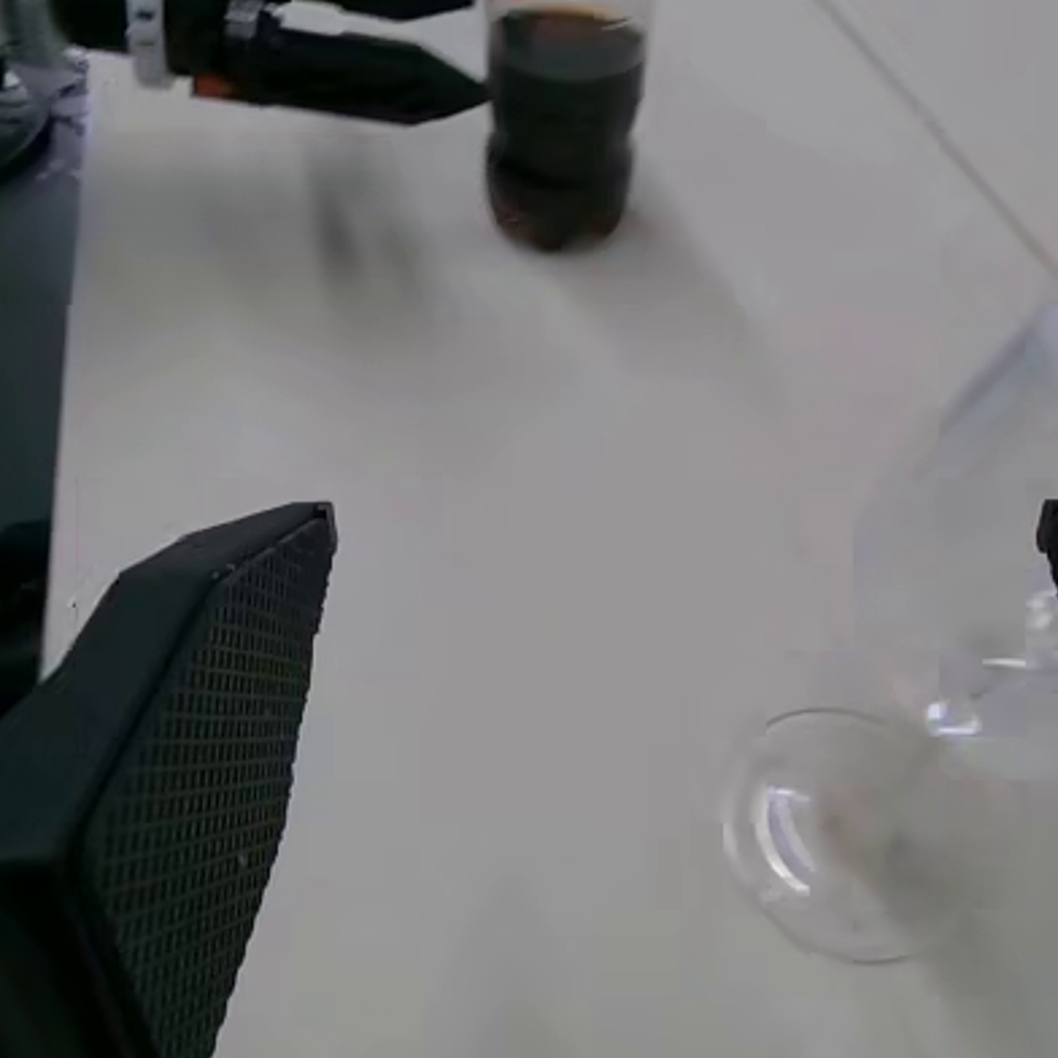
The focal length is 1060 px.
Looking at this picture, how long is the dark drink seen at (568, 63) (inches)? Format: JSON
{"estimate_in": 3.5}
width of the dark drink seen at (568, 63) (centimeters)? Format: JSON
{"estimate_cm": 5.2}
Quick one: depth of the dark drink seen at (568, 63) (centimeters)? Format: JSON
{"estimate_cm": 36.8}
